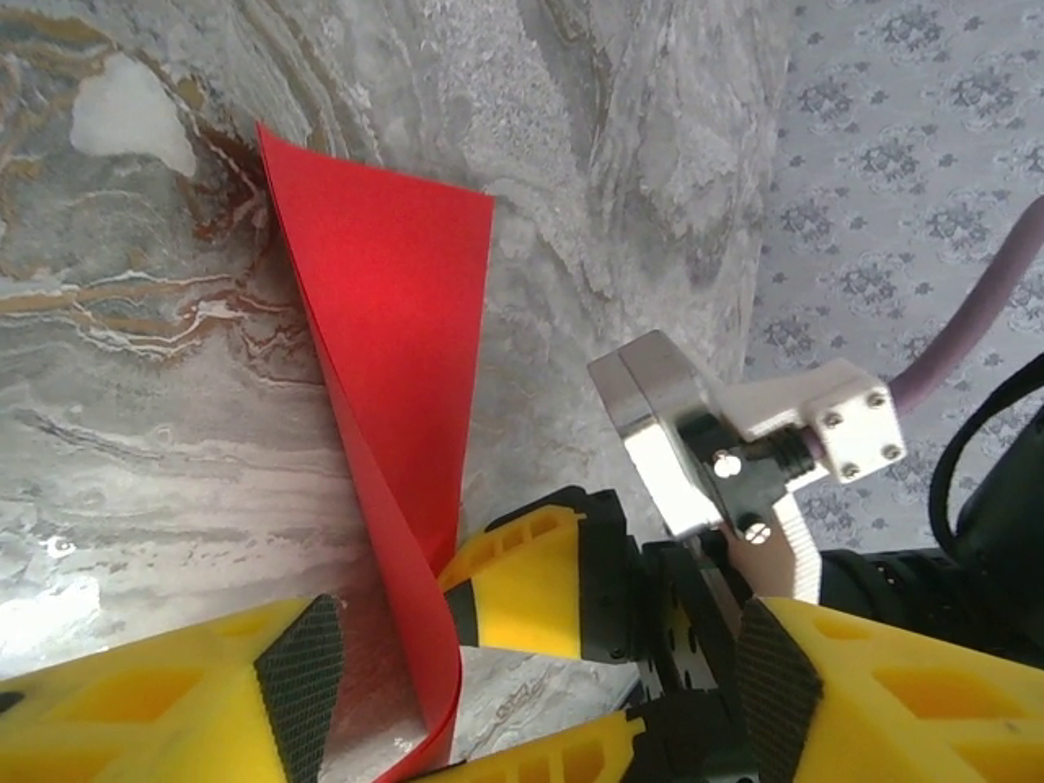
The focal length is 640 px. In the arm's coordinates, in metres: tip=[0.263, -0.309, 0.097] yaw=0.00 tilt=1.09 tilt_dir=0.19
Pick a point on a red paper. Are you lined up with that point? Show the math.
Red paper: at (389, 248)
Where the gripper would land, going straight down: (182, 511)
Error right in the image ~ 0.063 m
Error up in the image ~ 0.050 m
Image right, in the arm's axes = (cos(yaw), sin(yaw)) = (cos(0.00), sin(0.00)) = (1.000, 0.000)
Image up, in the arm's axes = (-sin(yaw), cos(yaw)) = (0.000, 1.000)
Move = error right * image right + error up * image up = 0.063 * (1.000, 0.000) + 0.050 * (0.000, 1.000) = (0.063, 0.050) m
Goal = tip + move = (0.263, -0.309) + (0.063, 0.050) = (0.326, -0.259) m
Length of the move = sqrt(0.063**2 + 0.050**2) = 0.080 m
Lined up (within 0.02 m)? 0.080 >= 0.02, so no
